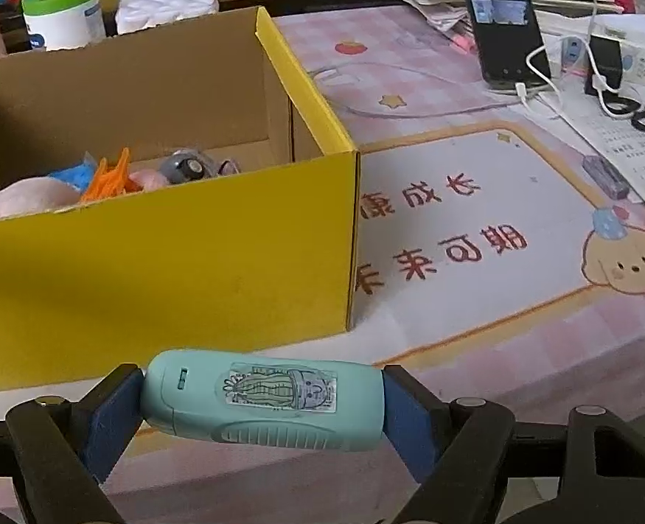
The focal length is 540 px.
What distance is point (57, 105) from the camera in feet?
1.22

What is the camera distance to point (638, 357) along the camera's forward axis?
32.0 cm

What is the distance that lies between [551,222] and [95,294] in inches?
12.24

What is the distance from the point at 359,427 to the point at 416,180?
31.2 cm

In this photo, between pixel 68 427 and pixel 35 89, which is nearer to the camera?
pixel 68 427

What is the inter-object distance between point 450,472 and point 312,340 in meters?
0.23

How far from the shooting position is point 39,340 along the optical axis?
0.25 metres

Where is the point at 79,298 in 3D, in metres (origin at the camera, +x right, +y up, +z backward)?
(-0.111, -0.018, -0.236)

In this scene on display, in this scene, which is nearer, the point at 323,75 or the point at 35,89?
the point at 35,89

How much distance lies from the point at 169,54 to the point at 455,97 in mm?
281

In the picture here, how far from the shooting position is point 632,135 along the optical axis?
45.4 cm

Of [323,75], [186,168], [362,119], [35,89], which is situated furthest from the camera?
[323,75]

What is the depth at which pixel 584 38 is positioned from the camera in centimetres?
52.3

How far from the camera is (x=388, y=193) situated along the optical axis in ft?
1.32

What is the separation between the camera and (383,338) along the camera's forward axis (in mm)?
308

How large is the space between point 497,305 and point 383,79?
30.4cm

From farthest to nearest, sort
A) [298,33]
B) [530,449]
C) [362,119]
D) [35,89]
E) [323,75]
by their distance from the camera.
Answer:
[298,33] > [323,75] > [362,119] > [35,89] > [530,449]

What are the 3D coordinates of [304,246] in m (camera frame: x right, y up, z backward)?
(-0.008, 0.007, -0.254)

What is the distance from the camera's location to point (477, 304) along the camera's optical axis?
0.33 m

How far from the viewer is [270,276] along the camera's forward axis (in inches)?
10.28

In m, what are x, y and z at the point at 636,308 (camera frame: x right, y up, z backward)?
(0.209, -0.032, -0.322)

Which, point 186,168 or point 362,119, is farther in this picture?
point 362,119

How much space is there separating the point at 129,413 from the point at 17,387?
0.656ft
